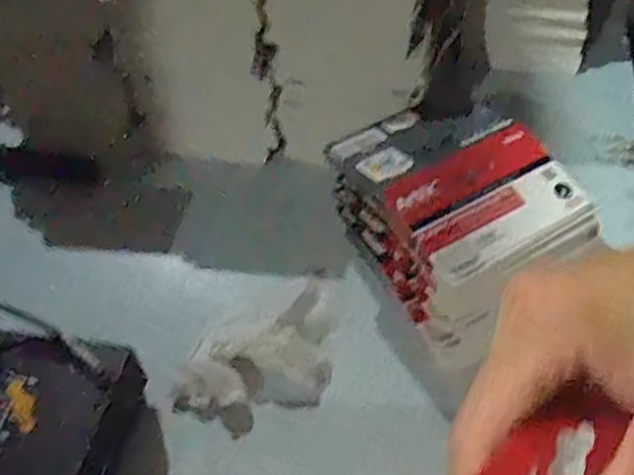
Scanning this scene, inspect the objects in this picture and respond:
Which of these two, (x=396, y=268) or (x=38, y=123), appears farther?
(x=38, y=123)

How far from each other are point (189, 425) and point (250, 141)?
0.718 feet

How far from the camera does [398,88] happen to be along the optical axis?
18.44 inches

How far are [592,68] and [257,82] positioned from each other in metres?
0.29

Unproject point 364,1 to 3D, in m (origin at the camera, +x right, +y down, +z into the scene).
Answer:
(0.031, -0.156, 0.448)

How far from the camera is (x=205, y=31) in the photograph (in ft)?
1.53

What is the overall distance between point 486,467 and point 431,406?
0.725ft

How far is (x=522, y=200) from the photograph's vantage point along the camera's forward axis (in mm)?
372

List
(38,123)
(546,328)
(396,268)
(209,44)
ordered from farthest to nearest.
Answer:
(38,123), (209,44), (396,268), (546,328)

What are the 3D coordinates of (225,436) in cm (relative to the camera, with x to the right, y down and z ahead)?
(-5.1, 11.2, 38.3)

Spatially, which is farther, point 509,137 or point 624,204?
point 624,204

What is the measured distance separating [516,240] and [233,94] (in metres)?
0.24

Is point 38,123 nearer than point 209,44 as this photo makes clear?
No

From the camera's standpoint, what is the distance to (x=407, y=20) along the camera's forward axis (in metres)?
0.44

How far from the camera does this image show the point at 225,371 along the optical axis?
390 millimetres

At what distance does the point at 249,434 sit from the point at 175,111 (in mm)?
249

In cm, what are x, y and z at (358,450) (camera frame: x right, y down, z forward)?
(2.3, 11.9, 37.8)

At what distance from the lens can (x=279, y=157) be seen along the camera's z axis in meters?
0.52

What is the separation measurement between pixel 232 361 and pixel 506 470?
0.816ft

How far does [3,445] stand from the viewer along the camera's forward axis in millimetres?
340

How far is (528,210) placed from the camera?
0.37 m

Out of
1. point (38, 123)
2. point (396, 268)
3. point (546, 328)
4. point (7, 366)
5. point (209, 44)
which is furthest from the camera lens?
point (38, 123)

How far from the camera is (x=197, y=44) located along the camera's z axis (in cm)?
47.4
